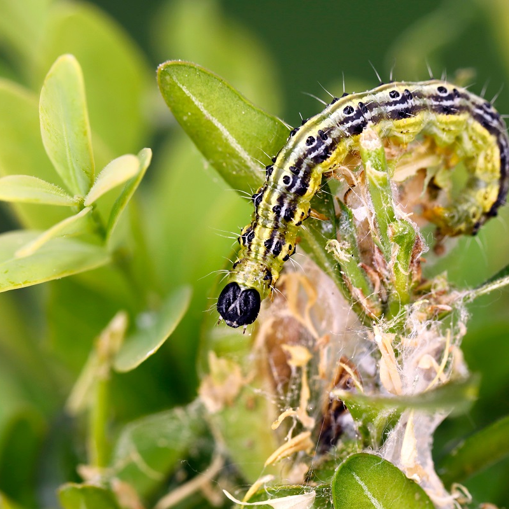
Next: point x=18, y=351 or the green leaf at pixel x=15, y=268, which is closer to the camera?
A: point x=18, y=351 B: the green leaf at pixel x=15, y=268
=> B: the green leaf at pixel x=15, y=268
Range to the caterpillar?
A: 58 mm B: 41 mm
=> A: 58 mm
I want to know how far point x=172, y=261 is from the camera.
A: 164 mm B: 16 mm C: 35 mm D: 75 mm
=> D: 75 mm
what is distance between the caterpillar at pixel x=336, y=144 and the green leaf at pixel x=15, y=268
=> 21 mm.
How far from the camera would you say point x=72, y=259 is?
A: 81 mm B: 118 mm C: 56 mm D: 39 mm
=> C: 56 mm
Quick one: depth of point x=340, y=146?
A: 41 mm B: 83 mm C: 58 mm
=> C: 58 mm
I want to know how far point x=72, y=259 is from point x=340, y=146.
=> 18 mm.
